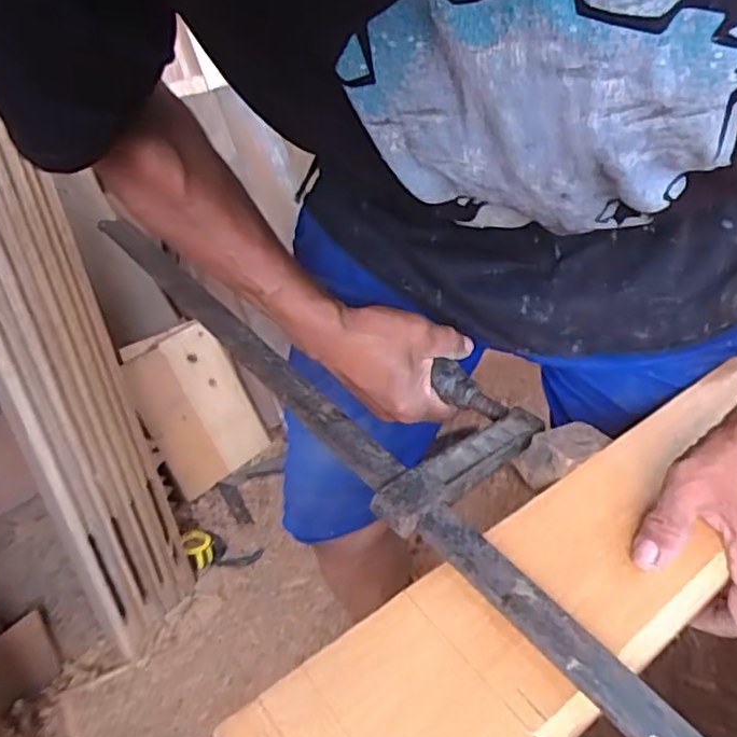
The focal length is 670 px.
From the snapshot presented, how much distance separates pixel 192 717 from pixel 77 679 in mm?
195

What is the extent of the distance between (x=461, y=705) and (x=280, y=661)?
2.397ft

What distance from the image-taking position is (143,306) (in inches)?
49.06

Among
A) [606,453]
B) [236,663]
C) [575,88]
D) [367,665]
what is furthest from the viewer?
[236,663]

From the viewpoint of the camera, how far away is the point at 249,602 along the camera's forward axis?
1.040 meters

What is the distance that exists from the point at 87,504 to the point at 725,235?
80.7 centimetres

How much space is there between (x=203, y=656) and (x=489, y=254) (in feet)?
2.506

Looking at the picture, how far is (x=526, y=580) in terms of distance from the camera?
36.5 centimetres

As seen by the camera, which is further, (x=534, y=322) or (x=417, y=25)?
(x=534, y=322)

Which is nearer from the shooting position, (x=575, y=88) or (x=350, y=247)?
(x=575, y=88)

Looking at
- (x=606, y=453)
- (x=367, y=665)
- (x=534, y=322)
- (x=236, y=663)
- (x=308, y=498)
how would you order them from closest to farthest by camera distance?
(x=367, y=665), (x=606, y=453), (x=534, y=322), (x=308, y=498), (x=236, y=663)

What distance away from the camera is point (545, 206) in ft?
1.139

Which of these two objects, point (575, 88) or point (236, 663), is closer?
point (575, 88)

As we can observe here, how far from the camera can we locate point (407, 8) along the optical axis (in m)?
0.241

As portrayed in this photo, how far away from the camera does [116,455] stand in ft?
3.054

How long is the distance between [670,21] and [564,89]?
1.66 inches

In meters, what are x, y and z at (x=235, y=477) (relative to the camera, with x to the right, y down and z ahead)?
(-0.253, 0.208, 1.274)

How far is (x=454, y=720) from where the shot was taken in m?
0.318

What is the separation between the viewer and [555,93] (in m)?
0.259

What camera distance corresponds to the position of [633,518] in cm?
40.9

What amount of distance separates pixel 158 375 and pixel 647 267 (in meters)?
0.911

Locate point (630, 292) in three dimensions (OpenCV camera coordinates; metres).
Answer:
(0.195, -0.056, 0.495)

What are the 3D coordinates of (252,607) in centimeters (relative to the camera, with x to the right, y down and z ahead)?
(-17.9, 36.8, 103.4)
